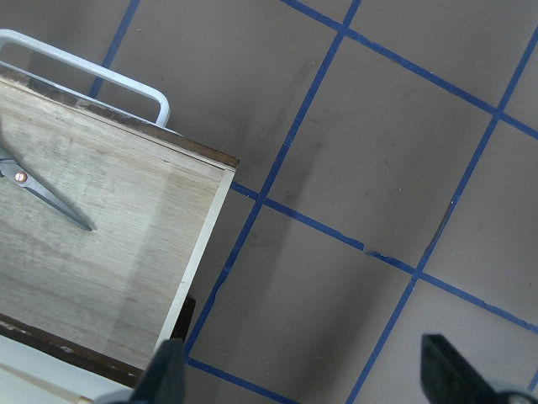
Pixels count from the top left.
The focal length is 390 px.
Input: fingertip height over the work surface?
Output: around 0.356 metres
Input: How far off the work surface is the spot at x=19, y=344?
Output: around 0.212 metres
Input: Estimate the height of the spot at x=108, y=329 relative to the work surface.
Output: around 0.125 metres
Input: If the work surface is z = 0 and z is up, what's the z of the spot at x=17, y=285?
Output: around 0.126 metres
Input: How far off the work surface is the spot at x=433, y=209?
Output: around 0.000 metres
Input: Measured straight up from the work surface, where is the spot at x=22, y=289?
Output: around 0.126 metres
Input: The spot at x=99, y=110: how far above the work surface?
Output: around 0.173 metres
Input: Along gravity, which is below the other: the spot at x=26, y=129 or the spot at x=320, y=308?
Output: the spot at x=320, y=308
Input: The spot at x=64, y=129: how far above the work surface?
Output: around 0.113 metres
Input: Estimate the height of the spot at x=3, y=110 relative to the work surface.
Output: around 0.113 metres
